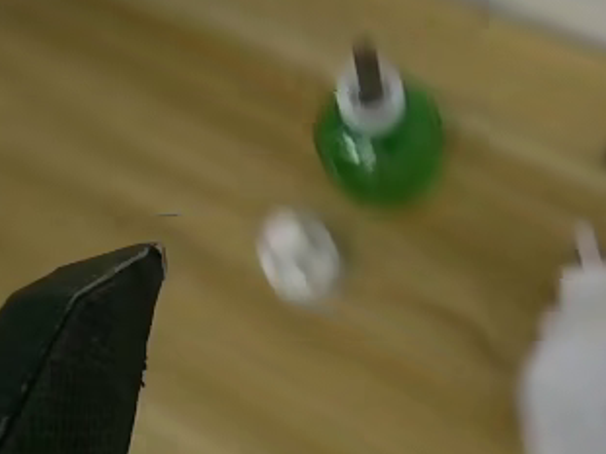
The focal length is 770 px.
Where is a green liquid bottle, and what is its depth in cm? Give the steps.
Position in the image: (378, 127)
Edges: (338, 184), (416, 89)
Apparent size = √((416 - 338)² + (184 - 89)²) = 123 px
Actual size ≈ 3.9 cm
Depth = focal length · actual size / apparent size = 770 · 3.9 / 123 = 24.4 cm
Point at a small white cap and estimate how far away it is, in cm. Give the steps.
Position in the image: (297, 252)
Edges: (265, 276), (329, 234)
Apparent size = √((329 - 265)² + (276 - 234)²) = 77 px
Actual size ≈ 2.6 cm
Depth = focal length · actual size / apparent size = 770 · 2.6 / 77 = 26.0 cm
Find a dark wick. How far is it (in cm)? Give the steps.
Position in the image: (367, 57)
Edges: (364, 41), (373, 105)
Apparent size = √((373 - 364)² + (105 - 41)²) = 65 px
Actual size ≈ 1.9 cm
Depth = focal length · actual size / apparent size = 770 · 1.9 / 65 = 22.5 cm
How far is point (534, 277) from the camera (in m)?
0.265
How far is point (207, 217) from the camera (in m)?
0.282
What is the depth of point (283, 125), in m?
0.295
